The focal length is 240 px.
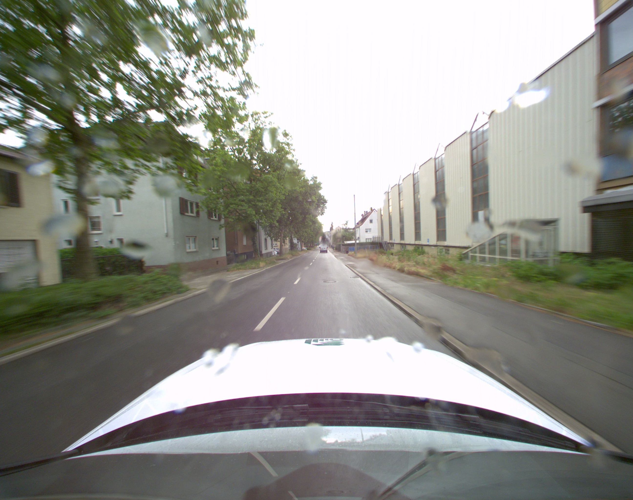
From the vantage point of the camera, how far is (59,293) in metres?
4.86

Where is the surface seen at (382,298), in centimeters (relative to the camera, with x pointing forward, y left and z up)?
(708, -185, -149)

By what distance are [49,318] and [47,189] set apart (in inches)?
389

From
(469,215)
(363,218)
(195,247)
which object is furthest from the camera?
(363,218)

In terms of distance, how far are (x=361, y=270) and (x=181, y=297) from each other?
32.5 ft

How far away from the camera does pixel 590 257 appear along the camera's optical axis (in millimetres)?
9792

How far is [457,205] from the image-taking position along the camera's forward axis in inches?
799

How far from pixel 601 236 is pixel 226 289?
49.9 ft

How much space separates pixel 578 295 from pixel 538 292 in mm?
711

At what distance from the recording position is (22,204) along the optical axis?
9.43 m

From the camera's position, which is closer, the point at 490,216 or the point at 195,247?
the point at 490,216

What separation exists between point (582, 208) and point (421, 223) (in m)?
17.8

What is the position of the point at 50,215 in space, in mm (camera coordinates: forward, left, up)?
(10440, 11909, 1458)

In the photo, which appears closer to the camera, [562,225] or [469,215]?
[562,225]

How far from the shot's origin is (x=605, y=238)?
9287 mm

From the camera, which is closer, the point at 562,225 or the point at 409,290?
the point at 409,290

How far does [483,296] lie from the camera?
617 cm

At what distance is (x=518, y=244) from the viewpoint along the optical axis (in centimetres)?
1060

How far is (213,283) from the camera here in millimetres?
11093

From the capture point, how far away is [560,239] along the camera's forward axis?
1164 centimetres

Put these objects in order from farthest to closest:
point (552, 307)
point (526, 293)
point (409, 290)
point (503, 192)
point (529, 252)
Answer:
1. point (503, 192)
2. point (529, 252)
3. point (409, 290)
4. point (526, 293)
5. point (552, 307)

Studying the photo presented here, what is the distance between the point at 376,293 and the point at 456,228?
1655cm

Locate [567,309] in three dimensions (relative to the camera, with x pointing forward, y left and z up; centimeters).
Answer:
(469, -488, -119)
